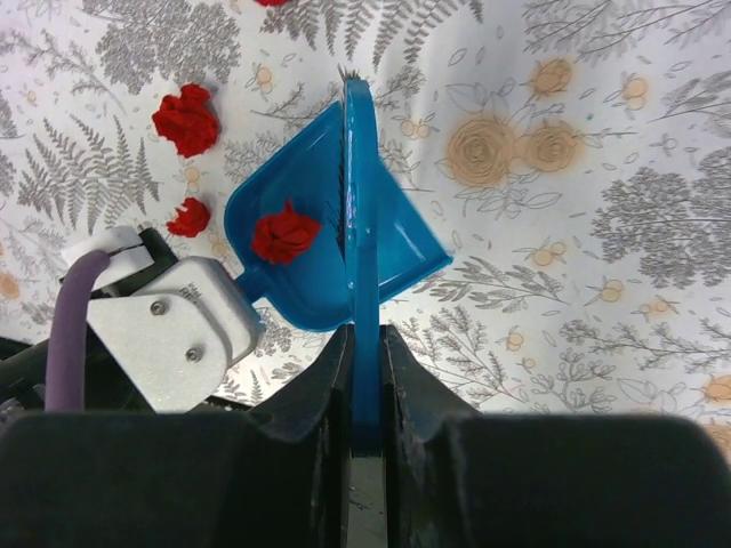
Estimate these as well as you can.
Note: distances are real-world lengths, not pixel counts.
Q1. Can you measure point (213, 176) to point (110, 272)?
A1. It's about 0.206 meters.

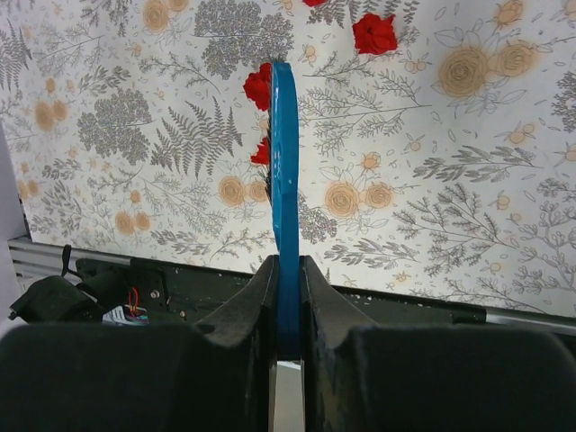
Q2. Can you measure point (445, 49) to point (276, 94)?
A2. It's about 0.243 meters.

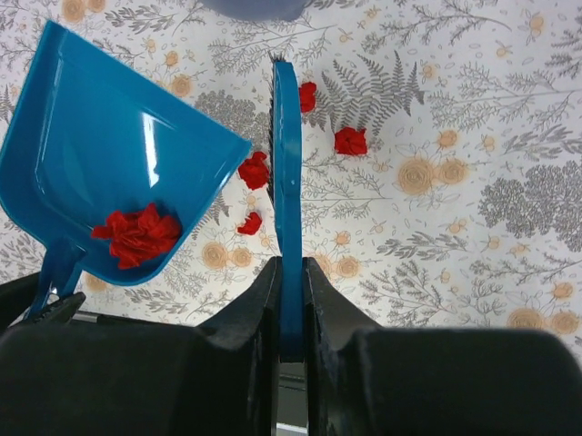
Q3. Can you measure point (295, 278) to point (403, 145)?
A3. It's about 0.345 meters.

